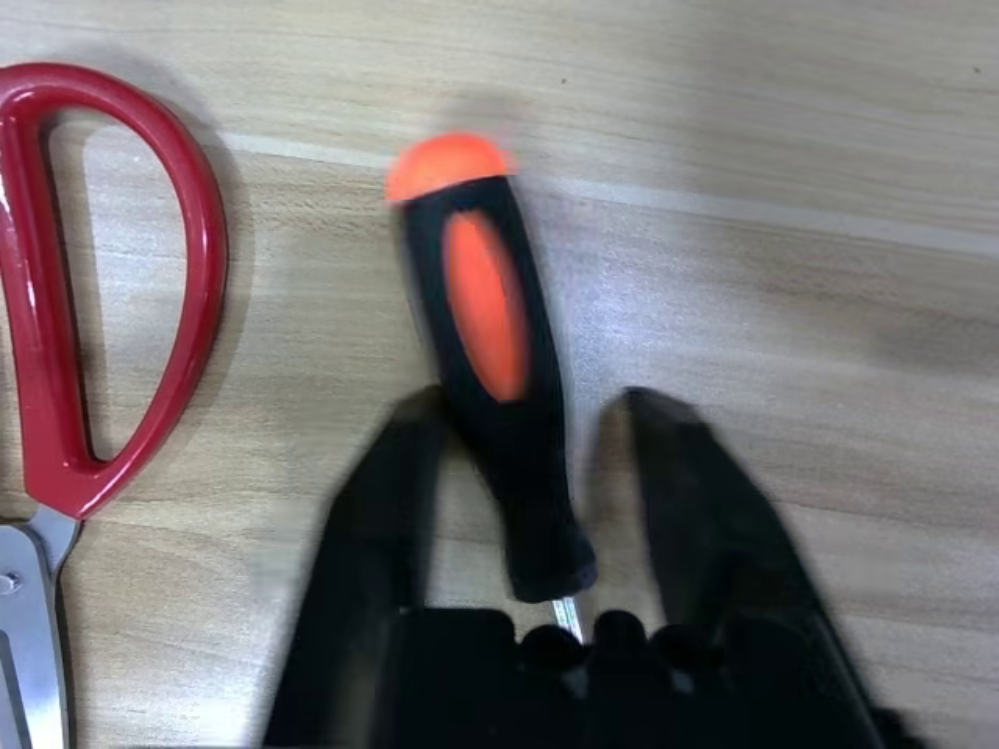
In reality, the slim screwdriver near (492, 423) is 0.020 m wide.
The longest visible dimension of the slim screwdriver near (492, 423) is 0.082 m.
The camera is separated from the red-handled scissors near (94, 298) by 0.119 m.
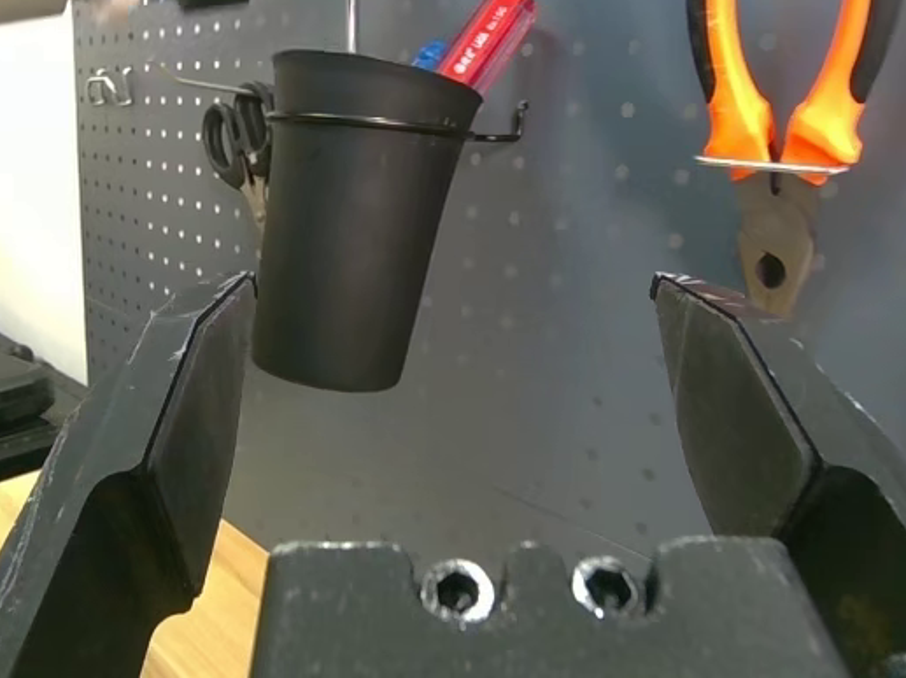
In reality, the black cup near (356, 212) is 0.065 m wide.
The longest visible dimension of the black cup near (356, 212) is 0.119 m.
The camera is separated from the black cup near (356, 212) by 0.247 m.
